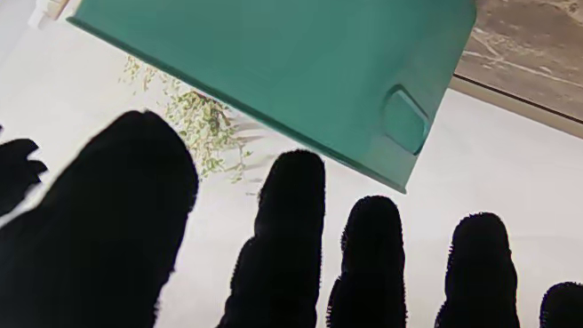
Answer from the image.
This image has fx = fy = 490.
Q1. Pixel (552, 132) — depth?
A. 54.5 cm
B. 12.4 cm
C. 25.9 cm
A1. A

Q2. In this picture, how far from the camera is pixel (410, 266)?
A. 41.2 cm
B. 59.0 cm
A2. B

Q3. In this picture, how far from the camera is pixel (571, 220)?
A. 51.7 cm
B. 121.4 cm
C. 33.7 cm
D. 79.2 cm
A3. A

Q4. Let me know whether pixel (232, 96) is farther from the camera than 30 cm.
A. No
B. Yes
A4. A

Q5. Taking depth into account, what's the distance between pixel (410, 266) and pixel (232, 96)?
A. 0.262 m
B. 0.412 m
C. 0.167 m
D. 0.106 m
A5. B

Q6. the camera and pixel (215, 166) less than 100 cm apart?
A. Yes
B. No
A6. A

